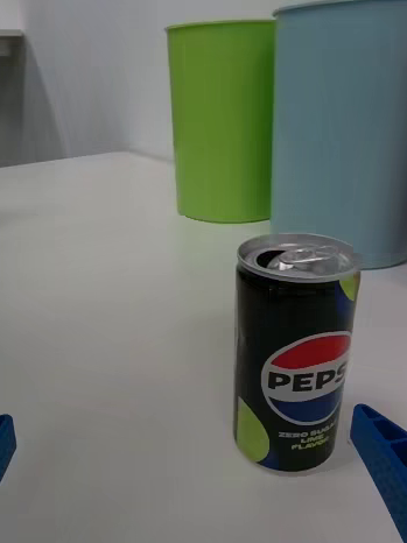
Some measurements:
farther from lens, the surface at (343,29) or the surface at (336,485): the surface at (343,29)
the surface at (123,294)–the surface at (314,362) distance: 0.24 m
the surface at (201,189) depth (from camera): 0.57 m
